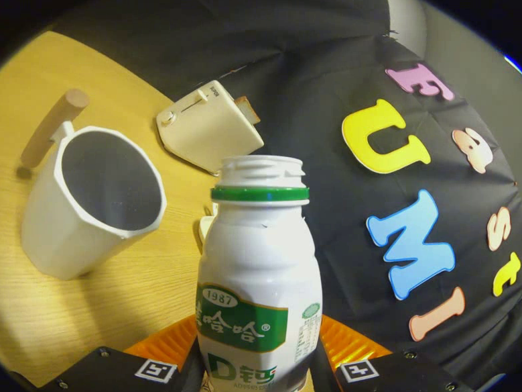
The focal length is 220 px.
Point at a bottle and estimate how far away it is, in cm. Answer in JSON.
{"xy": [260, 279], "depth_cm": 7.3}
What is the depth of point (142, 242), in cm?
26.4
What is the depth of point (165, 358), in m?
0.077
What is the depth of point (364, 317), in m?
0.650
